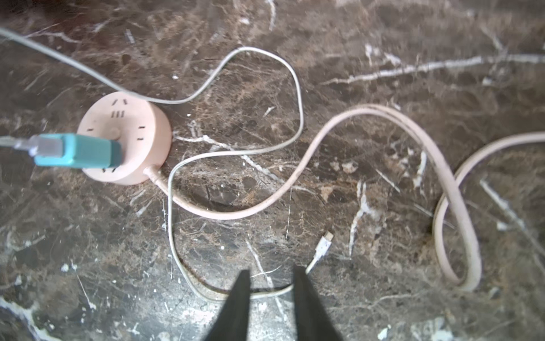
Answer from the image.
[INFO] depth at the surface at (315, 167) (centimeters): 21.0
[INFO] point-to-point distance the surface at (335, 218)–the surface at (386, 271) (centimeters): 6.4
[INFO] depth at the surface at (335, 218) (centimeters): 19.8
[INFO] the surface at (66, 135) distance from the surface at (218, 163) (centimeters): 12.9
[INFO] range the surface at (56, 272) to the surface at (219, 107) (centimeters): 26.7
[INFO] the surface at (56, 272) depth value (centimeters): 22.5
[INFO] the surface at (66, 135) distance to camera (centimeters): 15.9
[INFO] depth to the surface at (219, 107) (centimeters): 23.8
